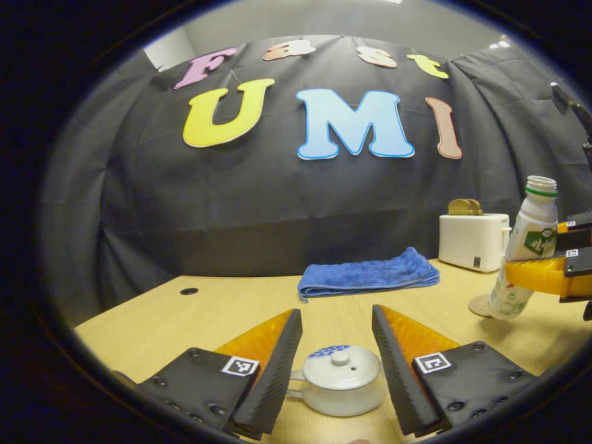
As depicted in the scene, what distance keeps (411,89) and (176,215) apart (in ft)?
3.585

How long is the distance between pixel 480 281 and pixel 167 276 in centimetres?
105.9

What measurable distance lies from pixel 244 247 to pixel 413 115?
816 mm

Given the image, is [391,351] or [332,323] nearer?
[391,351]

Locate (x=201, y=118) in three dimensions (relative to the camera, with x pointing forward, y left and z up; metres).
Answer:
(0.622, 0.397, 0.459)

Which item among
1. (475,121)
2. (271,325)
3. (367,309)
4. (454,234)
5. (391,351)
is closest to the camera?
(391,351)

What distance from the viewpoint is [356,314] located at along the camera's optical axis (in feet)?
1.054

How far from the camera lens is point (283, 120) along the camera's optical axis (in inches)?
23.56

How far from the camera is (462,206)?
425 mm

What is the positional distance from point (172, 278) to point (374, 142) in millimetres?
947

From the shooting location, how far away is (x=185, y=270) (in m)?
0.660

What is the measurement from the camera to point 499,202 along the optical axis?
1.610 ft

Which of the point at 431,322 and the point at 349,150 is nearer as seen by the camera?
the point at 431,322

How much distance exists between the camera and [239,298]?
0.458 metres

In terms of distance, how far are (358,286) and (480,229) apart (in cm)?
37.2

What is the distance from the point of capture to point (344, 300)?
0.393m

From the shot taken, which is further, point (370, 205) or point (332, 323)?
point (370, 205)

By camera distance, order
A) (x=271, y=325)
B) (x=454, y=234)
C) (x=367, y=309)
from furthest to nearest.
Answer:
1. (x=454, y=234)
2. (x=367, y=309)
3. (x=271, y=325)

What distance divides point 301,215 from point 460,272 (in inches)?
20.31

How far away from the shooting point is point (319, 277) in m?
0.479

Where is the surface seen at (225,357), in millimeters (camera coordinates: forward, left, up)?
(70, 38, -72)

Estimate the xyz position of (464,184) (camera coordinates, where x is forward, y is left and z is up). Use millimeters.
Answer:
(535, -631, 176)

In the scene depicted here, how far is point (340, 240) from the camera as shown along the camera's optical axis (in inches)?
22.75
